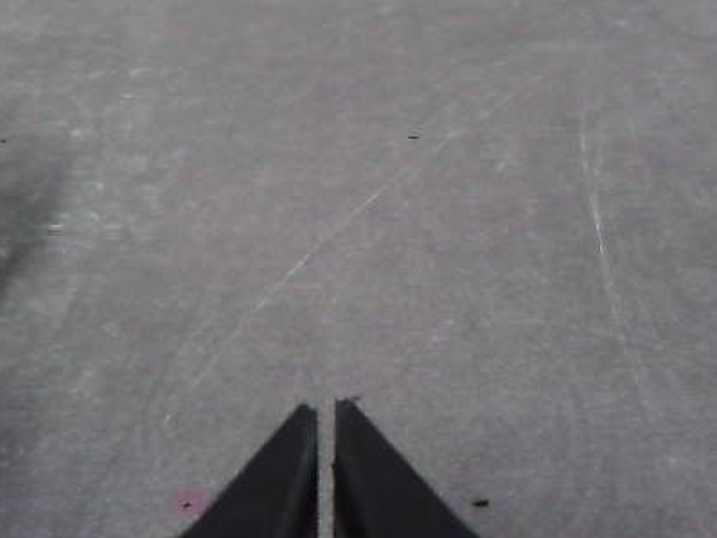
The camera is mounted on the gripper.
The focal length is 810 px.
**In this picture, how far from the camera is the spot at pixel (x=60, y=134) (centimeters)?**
44.3 centimeters

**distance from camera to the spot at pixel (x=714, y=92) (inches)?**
20.2 inches

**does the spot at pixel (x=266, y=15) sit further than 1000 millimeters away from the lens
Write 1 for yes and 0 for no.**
0

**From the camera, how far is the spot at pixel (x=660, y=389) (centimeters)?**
30.2 centimeters

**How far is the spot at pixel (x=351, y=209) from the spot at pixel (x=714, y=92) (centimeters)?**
26.9 centimeters

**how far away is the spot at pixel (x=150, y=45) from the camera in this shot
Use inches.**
21.6 inches

